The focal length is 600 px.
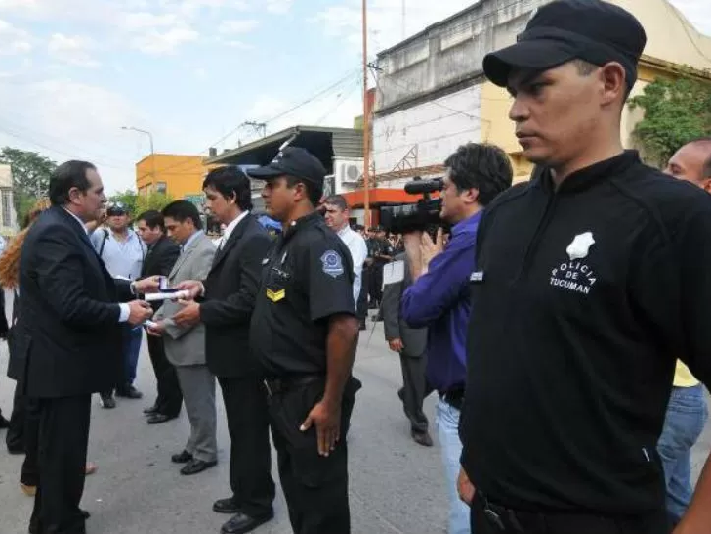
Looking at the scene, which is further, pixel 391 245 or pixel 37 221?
pixel 391 245

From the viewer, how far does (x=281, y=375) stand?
2.74m

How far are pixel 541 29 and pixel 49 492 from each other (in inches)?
129

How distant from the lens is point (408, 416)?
16.3 feet

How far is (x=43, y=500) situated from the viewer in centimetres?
327

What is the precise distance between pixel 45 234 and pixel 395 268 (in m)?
1.87

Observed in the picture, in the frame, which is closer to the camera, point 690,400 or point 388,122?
point 690,400

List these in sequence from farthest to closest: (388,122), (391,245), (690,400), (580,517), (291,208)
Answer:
(388,122) → (391,245) → (291,208) → (690,400) → (580,517)

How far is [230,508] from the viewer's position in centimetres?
373

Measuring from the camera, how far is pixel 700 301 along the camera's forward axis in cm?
108

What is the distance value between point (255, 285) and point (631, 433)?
8.39 ft

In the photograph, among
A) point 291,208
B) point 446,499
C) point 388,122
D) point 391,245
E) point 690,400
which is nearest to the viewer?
point 690,400

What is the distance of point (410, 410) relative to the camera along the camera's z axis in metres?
4.94

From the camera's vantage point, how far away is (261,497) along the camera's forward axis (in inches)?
139

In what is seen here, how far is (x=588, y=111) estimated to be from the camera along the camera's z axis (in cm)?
127

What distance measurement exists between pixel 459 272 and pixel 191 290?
6.69ft

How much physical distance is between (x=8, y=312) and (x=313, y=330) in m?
11.6

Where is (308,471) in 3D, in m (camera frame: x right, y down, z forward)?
(-0.21, 0.89, 2.63)

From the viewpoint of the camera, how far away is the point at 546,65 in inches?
48.7

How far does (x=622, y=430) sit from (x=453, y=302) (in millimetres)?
1221

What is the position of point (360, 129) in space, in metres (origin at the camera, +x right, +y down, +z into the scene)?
(0.28, -7.18, 31.66)

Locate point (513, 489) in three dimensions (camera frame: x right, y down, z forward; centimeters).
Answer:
(34, 48, 130)

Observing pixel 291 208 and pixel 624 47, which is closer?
pixel 624 47
